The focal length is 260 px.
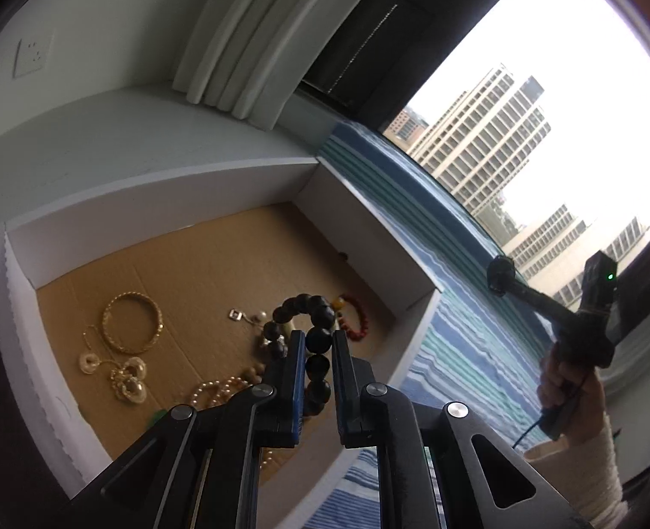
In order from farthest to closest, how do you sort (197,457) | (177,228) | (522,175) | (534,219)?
1. (534,219)
2. (522,175)
3. (177,228)
4. (197,457)

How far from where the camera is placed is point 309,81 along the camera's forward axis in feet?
2.413

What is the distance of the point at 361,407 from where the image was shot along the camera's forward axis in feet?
0.230

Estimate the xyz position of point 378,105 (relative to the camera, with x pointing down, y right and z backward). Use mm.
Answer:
(-495, 171, -709)

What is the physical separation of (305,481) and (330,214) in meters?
0.399

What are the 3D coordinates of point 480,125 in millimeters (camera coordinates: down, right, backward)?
(-466, 525, -683)

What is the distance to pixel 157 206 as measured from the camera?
244 mm

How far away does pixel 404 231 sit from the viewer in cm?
71.5

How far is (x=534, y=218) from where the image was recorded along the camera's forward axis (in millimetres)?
796

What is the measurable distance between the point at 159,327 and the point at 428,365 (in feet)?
1.382

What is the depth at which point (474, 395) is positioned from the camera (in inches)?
17.92

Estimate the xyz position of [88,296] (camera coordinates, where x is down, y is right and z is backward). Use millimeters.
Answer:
(31, -242, -189)

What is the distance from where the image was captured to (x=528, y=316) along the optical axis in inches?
31.74

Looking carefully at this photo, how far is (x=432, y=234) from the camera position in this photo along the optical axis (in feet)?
2.501

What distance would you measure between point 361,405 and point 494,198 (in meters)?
1.006

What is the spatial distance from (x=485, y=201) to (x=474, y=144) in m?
0.217

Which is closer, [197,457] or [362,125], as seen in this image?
[197,457]

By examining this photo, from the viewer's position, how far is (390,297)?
44.4 centimetres

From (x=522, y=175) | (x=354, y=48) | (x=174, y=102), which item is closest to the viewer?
(x=174, y=102)

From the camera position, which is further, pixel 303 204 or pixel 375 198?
pixel 375 198

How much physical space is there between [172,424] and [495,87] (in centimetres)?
102.4

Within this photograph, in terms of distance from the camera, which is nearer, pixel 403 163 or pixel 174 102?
pixel 174 102

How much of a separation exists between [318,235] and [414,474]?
0.439 meters
